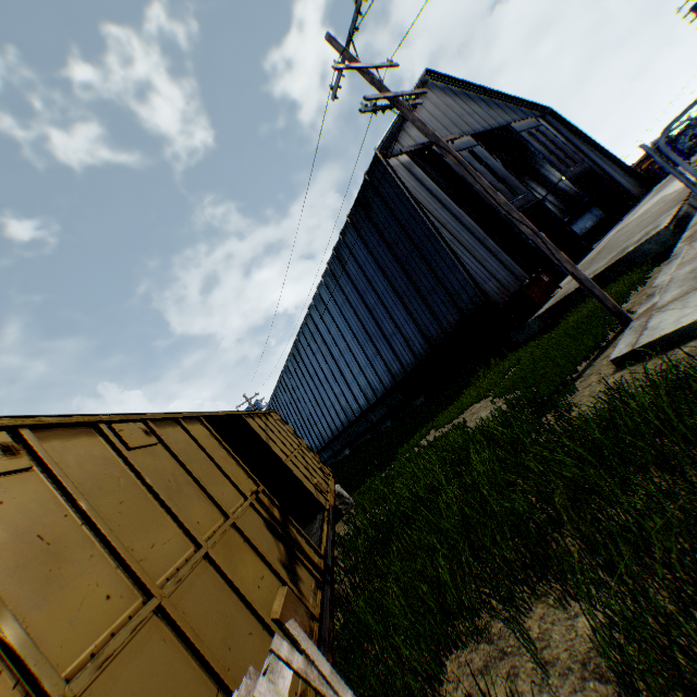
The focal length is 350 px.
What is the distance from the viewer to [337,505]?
11227mm

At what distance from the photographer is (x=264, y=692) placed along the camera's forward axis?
76.8 inches

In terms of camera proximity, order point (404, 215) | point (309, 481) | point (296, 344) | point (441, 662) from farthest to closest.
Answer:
point (296, 344) > point (404, 215) > point (309, 481) > point (441, 662)

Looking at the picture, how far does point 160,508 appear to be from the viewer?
127 inches

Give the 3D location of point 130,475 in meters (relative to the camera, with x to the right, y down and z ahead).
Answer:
(-2.03, 1.18, 3.24)

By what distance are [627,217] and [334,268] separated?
1897 cm

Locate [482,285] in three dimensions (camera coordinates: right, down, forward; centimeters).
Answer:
(610, -284, 1581)

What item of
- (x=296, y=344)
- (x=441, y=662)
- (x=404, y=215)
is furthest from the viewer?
(x=296, y=344)

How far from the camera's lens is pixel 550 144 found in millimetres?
26531

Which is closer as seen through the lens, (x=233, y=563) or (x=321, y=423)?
(x=233, y=563)

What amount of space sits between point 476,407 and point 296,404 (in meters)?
30.1

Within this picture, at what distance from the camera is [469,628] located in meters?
3.03

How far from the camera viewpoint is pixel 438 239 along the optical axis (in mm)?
15766

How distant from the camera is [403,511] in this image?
19.4ft

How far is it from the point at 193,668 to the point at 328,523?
204 inches

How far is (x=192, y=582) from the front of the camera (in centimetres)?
283

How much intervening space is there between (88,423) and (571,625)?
4283mm

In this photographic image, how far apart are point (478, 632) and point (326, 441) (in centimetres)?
3263

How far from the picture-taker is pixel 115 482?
3.00 meters

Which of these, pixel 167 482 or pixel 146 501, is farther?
pixel 167 482

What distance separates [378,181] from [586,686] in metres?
19.2

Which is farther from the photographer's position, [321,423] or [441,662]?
[321,423]

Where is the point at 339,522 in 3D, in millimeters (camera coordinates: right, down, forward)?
(-292, 5471, 10977)
